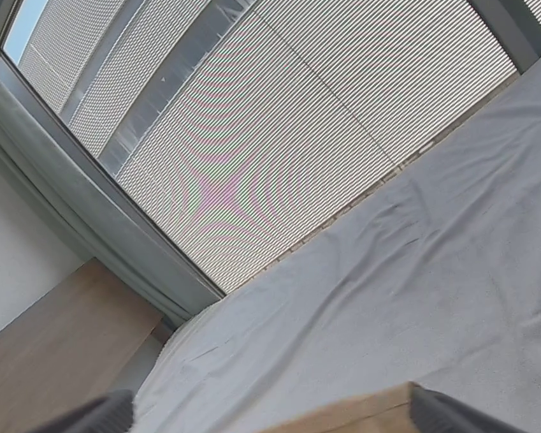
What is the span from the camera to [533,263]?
0.958 feet

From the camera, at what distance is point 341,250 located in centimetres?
74.4

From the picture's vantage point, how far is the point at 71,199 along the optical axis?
1.158 m

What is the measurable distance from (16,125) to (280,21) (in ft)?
3.552

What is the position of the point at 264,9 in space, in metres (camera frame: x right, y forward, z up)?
(-0.018, 0.941, 0.651)

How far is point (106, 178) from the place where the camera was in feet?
4.280

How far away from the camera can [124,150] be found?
1.255m

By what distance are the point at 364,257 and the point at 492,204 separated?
26.1 centimetres

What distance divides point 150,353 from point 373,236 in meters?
1.007

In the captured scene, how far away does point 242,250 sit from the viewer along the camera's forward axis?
126.5 centimetres

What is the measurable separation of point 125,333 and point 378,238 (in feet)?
3.355

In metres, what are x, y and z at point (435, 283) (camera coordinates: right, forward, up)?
(0.218, 0.403, -0.087)

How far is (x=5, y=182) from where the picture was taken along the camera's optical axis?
1.247 m

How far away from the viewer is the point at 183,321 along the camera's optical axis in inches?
51.64

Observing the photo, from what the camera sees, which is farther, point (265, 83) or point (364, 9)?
point (265, 83)

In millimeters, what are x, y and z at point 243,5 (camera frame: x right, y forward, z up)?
(-87, 949, 673)

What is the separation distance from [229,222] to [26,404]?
925 mm

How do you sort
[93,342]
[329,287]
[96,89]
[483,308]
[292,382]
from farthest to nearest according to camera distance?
[96,89] > [93,342] > [329,287] > [292,382] > [483,308]

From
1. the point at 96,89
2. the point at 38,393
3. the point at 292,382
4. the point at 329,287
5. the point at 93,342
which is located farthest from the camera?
the point at 96,89

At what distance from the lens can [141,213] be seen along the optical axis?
1.312 metres

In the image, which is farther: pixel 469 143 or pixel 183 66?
pixel 183 66

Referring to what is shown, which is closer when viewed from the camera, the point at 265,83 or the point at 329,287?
the point at 329,287

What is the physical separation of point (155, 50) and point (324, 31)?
0.591m
